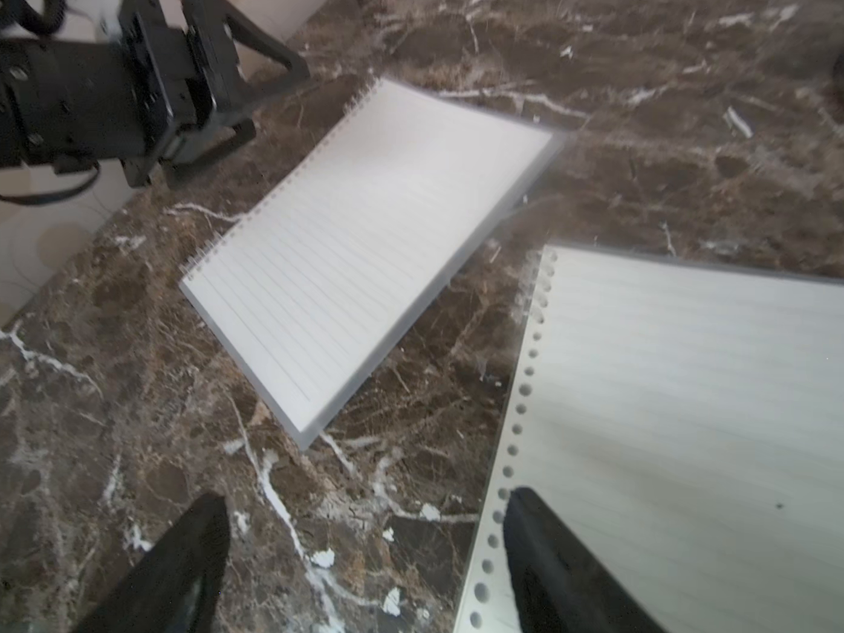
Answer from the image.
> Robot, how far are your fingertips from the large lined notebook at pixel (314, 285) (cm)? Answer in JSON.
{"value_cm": 21.0}
